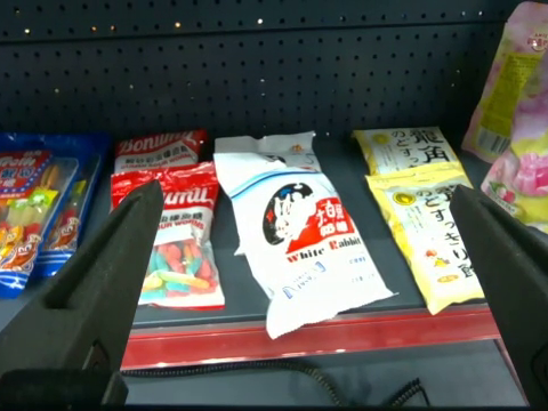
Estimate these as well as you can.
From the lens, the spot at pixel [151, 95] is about 19 in away.
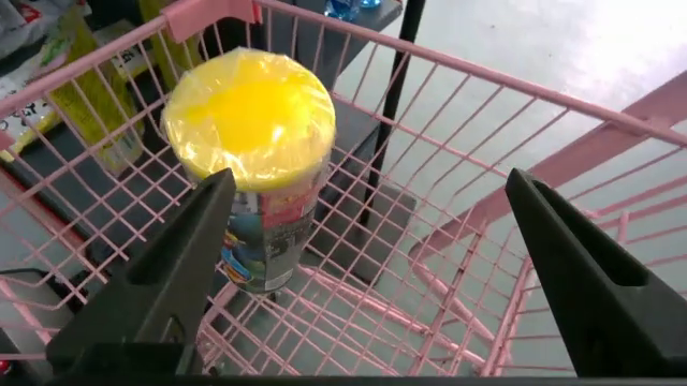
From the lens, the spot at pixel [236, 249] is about 9 in away.
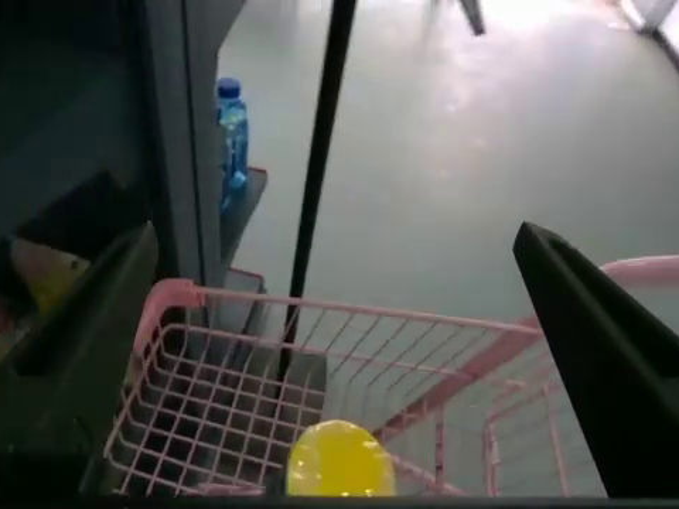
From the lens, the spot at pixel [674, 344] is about 3 in away.
